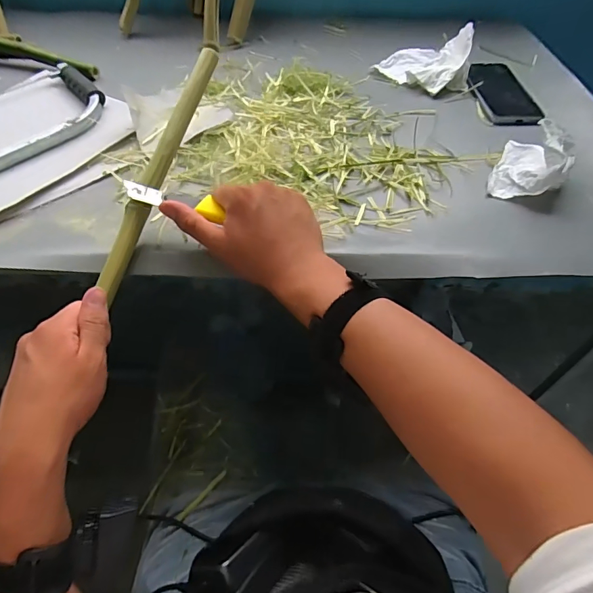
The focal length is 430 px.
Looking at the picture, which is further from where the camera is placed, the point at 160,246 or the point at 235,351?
the point at 235,351

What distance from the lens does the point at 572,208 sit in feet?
1.527

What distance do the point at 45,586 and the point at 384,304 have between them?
12.09 inches

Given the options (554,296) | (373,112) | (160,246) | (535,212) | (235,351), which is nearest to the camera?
(160,246)

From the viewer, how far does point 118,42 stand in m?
0.750

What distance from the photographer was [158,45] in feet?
2.459

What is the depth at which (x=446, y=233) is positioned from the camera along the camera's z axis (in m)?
0.447

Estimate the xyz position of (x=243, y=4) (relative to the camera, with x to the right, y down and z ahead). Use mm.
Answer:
(-88, -483, 705)

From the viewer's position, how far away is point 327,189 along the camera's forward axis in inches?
18.91

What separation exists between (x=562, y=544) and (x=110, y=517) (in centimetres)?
30.7

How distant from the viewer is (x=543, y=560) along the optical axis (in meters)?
0.195

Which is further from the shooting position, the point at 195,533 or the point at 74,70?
the point at 74,70

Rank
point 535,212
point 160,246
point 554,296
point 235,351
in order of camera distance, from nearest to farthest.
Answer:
point 160,246
point 535,212
point 235,351
point 554,296

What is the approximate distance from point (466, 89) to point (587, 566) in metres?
0.622

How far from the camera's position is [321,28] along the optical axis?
777 mm

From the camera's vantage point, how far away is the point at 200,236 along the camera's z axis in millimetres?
389

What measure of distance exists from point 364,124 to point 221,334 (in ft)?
2.762

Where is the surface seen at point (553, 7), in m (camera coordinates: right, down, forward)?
(0.730, -0.822, 1.212)

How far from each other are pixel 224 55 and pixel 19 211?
428mm

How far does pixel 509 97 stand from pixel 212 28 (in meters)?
0.478

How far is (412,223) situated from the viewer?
0.457 meters

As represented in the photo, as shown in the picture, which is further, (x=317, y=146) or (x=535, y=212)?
(x=317, y=146)

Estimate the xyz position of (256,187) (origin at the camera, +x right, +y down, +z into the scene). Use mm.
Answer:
(-35, -95, 373)
